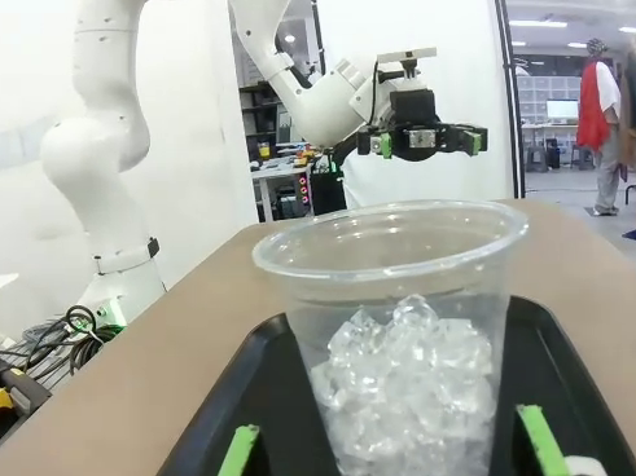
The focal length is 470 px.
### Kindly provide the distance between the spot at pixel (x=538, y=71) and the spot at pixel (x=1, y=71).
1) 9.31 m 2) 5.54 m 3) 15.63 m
2) 5.54 m

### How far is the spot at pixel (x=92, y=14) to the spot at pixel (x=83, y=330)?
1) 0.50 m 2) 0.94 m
1) 0.50 m

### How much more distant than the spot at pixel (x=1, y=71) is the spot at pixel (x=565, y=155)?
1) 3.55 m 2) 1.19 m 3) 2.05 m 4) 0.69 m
1) 3.55 m

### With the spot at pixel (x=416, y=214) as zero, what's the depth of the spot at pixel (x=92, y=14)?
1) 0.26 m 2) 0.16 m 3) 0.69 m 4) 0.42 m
4) 0.42 m

